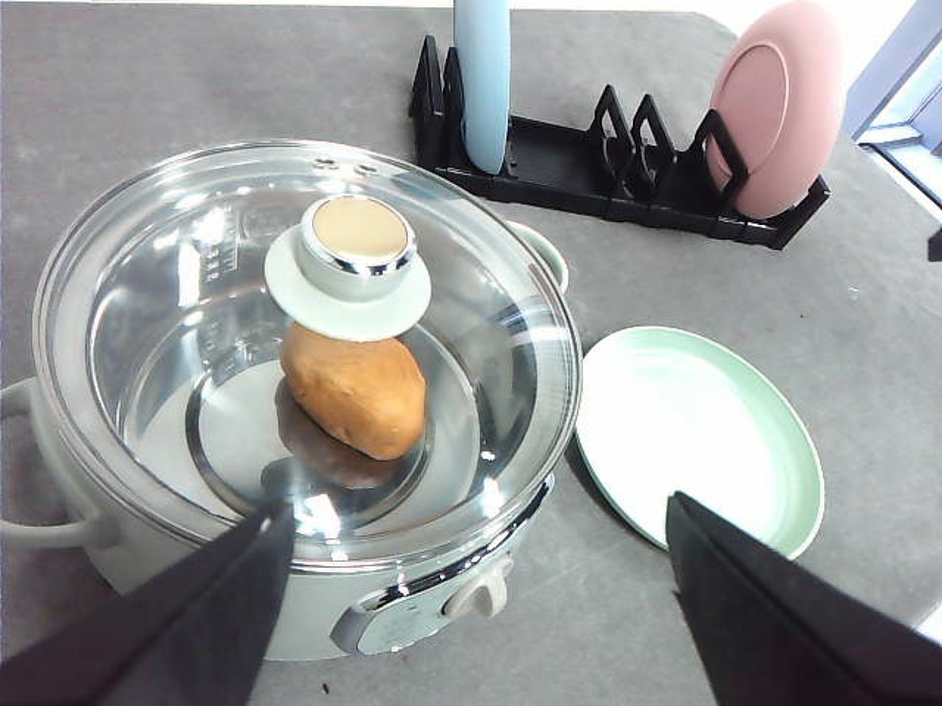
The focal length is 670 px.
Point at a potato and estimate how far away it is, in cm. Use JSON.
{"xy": [361, 390], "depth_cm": 33.9}
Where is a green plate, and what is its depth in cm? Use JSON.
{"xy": [679, 415], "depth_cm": 54.1}
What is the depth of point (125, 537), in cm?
25.6
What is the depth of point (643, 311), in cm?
60.7
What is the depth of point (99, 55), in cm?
59.3
